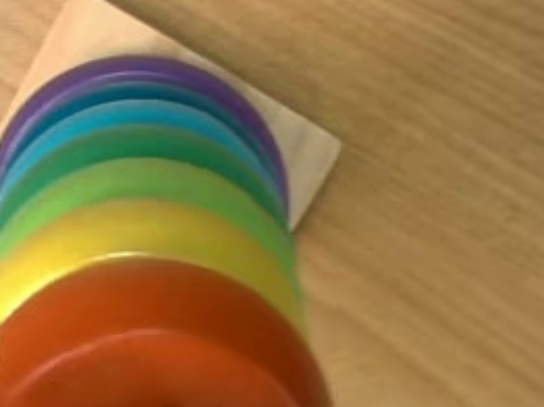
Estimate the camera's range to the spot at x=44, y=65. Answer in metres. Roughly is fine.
Maybe 0.21 metres.

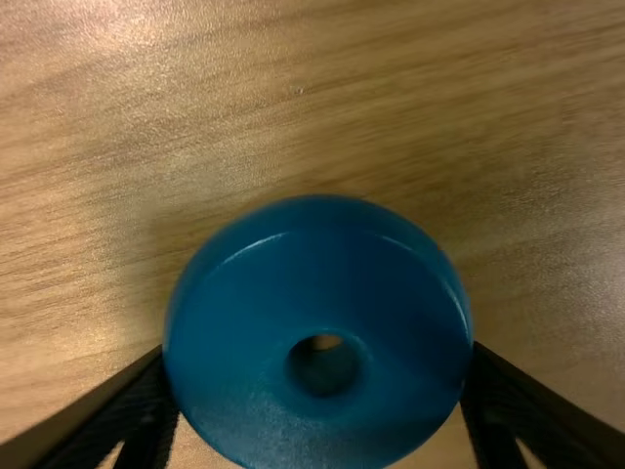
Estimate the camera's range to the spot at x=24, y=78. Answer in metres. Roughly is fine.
Maybe 0.08 metres.

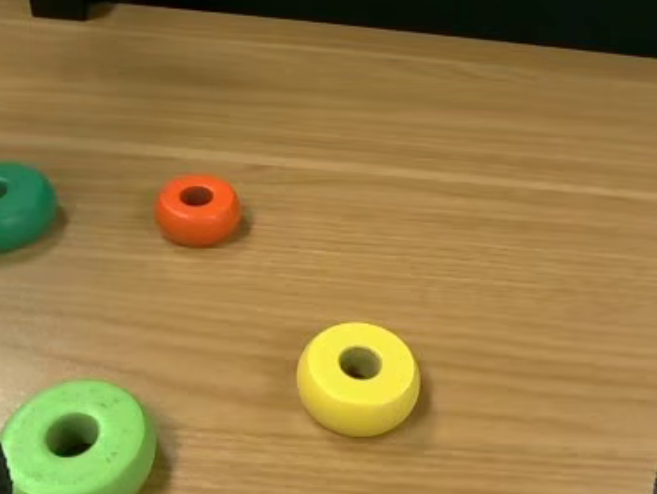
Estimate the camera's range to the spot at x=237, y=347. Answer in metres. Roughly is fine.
Maybe 0.30 metres.

